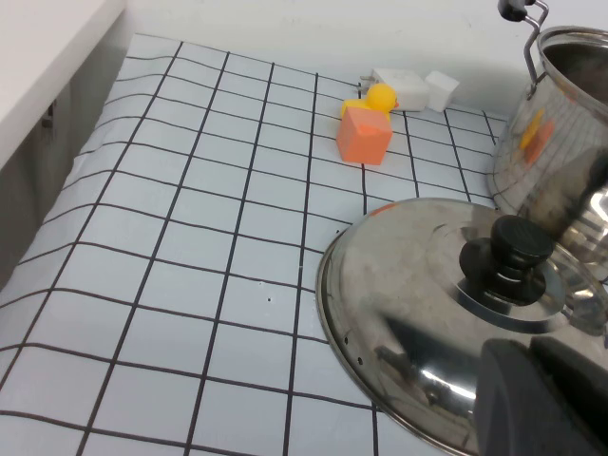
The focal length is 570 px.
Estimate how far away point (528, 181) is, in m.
0.50
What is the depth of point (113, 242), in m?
0.38
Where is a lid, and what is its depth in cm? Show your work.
Location: (408, 320)
Endpoints: (355, 379), (555, 245)
Size in the image = √((555 - 355)² + (379 - 245)²) = 241 px
Real size ≈ 14.6 cm
Depth = focal length · real size / size in the image = 570 · 14.6 / 241 = 34.5 cm
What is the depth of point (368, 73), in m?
0.67
